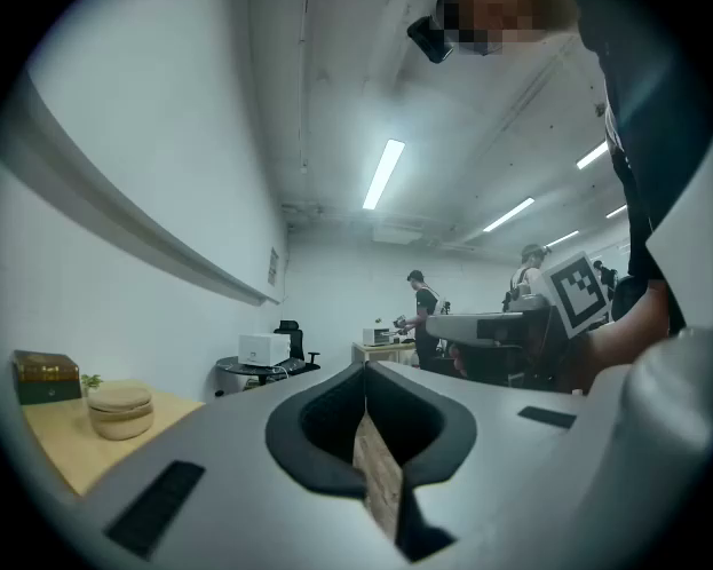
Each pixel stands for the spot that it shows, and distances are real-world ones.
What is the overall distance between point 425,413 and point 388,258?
393.4cm

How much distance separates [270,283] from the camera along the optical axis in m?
2.492

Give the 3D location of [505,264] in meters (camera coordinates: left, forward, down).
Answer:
(-4.974, 4.690, -0.646)

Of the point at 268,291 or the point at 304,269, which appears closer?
the point at 268,291

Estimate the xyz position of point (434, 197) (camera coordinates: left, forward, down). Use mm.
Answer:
(-1396, 2740, -1575)

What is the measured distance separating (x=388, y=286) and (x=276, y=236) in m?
2.454

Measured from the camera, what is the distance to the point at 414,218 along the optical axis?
10.686ft

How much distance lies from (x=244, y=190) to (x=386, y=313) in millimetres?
3212

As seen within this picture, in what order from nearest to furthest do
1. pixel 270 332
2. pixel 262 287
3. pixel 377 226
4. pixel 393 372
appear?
pixel 393 372
pixel 262 287
pixel 270 332
pixel 377 226

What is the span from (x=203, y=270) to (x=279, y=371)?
3.282ft

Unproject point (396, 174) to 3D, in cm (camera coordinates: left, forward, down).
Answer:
(-59.9, 229.4, -166.6)

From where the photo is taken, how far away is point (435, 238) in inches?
155.15

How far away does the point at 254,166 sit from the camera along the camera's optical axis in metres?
1.494

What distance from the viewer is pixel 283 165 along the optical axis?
197.6 centimetres

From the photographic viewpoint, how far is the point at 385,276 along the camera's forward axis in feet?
12.390

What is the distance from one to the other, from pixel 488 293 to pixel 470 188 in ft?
10.673

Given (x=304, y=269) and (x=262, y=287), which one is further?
(x=304, y=269)

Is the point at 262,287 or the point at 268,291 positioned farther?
the point at 268,291

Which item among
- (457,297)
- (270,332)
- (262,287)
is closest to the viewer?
(262,287)

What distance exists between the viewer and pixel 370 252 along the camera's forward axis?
3.807 metres

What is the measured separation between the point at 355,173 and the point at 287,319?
2.824 meters

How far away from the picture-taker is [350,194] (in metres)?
2.684

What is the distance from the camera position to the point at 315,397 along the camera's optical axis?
2.69 inches
